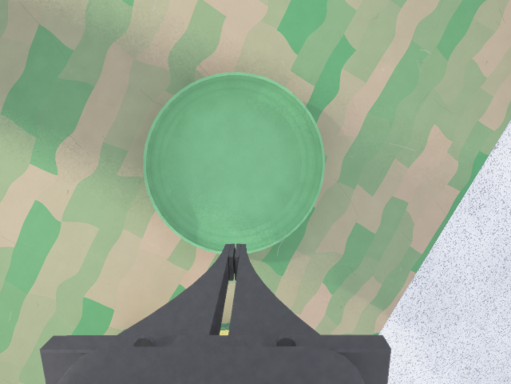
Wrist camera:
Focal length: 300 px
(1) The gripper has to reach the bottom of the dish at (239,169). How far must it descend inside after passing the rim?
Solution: 14 millimetres
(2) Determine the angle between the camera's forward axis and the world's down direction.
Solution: 16 deg
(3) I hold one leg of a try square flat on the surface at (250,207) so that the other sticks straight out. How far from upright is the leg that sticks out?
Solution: 0 deg
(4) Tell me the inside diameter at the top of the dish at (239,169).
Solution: 100 millimetres
